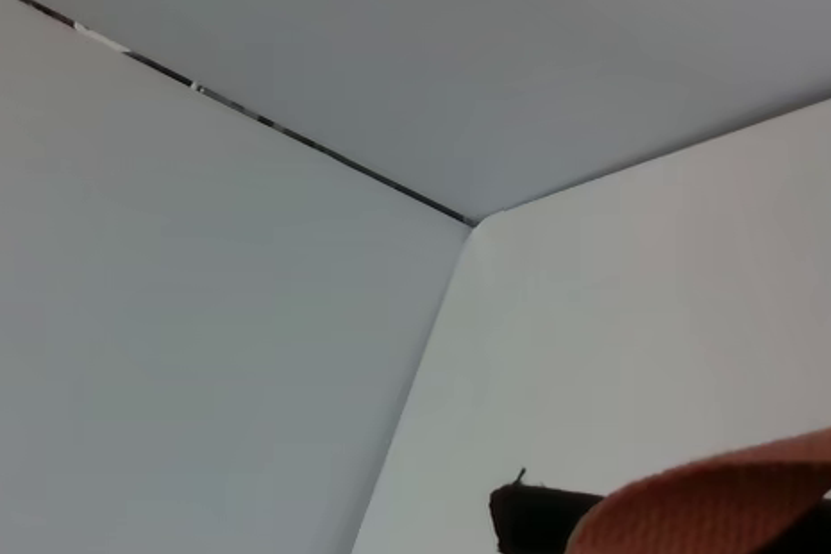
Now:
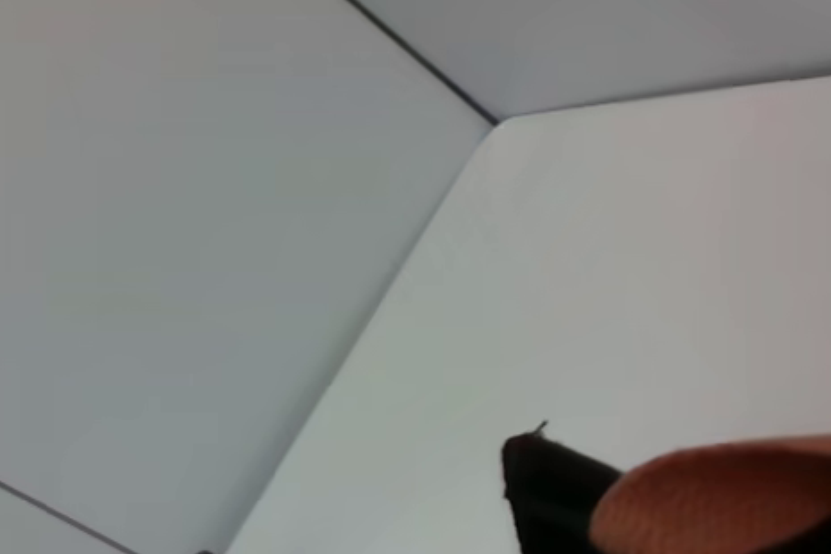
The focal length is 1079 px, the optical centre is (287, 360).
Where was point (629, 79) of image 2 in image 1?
[585, 161]
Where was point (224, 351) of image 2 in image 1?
[257, 490]
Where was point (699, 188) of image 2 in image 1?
[667, 249]
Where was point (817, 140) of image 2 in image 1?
[763, 183]
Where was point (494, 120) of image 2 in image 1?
[472, 222]
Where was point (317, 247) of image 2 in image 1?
[328, 373]
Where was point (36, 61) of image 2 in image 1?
[33, 254]
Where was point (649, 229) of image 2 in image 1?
[629, 296]
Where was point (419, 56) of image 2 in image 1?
[388, 178]
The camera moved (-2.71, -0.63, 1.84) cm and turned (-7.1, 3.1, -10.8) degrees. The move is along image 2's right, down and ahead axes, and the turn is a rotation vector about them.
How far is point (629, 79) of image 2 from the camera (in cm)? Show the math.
Match in image 1: (585, 161)
Lens distortion: small
Without the rotation = (585, 161) rotated by (7.1, -3.1, 10.8) degrees = (576, 79)
Disparity in x = 576 - 629 = -53 px
Pixels from centre = 576 - 287 = 289 px
Depth = (focal length * move right - pixels from centre * move ahead) / disparity = (1079 * (-2.71) - 289 * 1.84) / (-53) = (-2924.09 - 531.76) / (-53) = -3455.85 / (-53) = 65.2 cm
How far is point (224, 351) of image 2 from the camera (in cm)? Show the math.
Match in image 1: (257, 490)
Lens distortion: small
Without the rotation = (257, 490) rotated by (7.1, -3.1, 10.8) degrees = (188, 343)
Disparity in x = 188 - 224 = -36 px
Pixels from centre = 188 - 287 = -99 px
Depth = (focal length * move right - pixels from centre * move ahead) / disparity = (1079 * (-2.71) - (-99) * 1.84) / (-36) = (-2924.09 - (-182.16)) / (-36) = -2741.93 / (-36) = 76.2 cm
